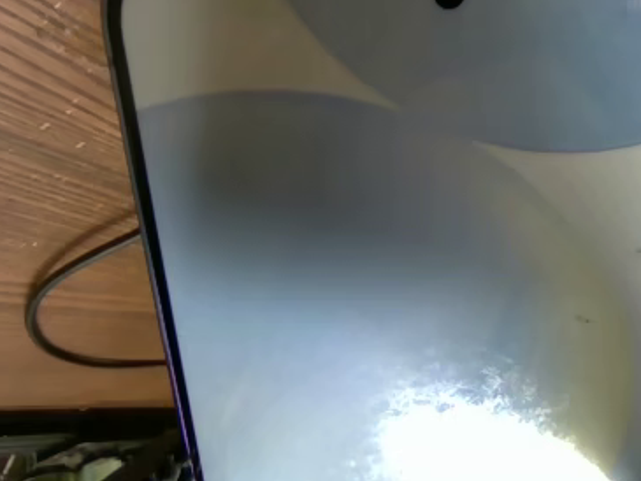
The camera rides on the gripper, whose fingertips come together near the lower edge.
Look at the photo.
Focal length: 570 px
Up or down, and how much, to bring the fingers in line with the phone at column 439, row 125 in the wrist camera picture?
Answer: That's 5.7 cm up, gripper frame.
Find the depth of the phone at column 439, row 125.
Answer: Close to 6.8 cm.
